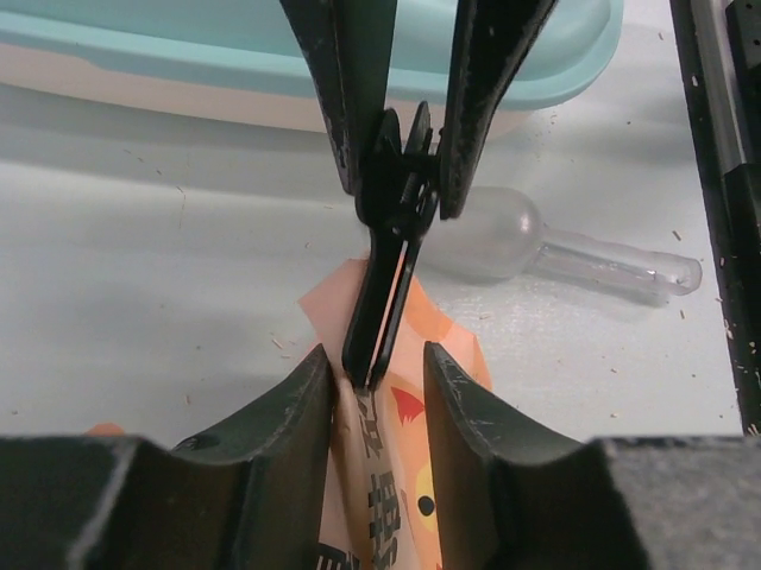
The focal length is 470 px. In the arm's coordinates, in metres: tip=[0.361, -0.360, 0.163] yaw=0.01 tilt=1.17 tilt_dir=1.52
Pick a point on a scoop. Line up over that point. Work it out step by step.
Scoop: pixel (501, 240)
Spot straight below the gripper: (378, 343)
Error right in the picture ≈ 0.095 m
Error up in the picture ≈ 0.090 m
Picture right, in the arm's axes = (cos(yaw), sin(yaw)) = (cos(0.01), sin(0.01)) = (1.000, 0.010)
Picture up, in the arm's axes = (-sin(yaw), cos(yaw)) = (-0.010, 1.000)
Move = error right × picture right + error up × picture up = 0.095 × (1.000, 0.010) + 0.090 × (-0.010, 1.000) = (0.094, 0.091) m
New position = tip + move = (0.361, -0.360) + (0.094, 0.091) = (0.455, -0.269) m
Length of the move = √(0.094² + 0.091²) = 0.131 m
Lined up before moving (within 0.02 m)? 0.131 ≥ 0.02, so no
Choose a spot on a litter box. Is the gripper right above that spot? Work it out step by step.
Litter box: pixel (209, 59)
Spot straight below the gripper: (378, 343)
Error right in the picture ≈ -0.079 m
Error up in the picture ≈ 0.155 m
Picture right, in the arm's axes = (cos(yaw), sin(yaw)) = (cos(0.01), sin(0.01)) = (1.000, 0.010)
Picture up, in the arm's axes = (-sin(yaw), cos(yaw)) = (-0.010, 1.000)
Move = error right × picture right + error up × picture up = -0.079 × (1.000, 0.010) + 0.155 × (-0.010, 1.000) = (-0.081, 0.154) m
New position = tip + move = (0.361, -0.360) + (-0.081, 0.154) = (0.280, -0.206) m
Length of the move = √((-0.081)² + 0.154²) = 0.174 m
Lined up (within 0.02 m)? 0.174 ≥ 0.02, so no
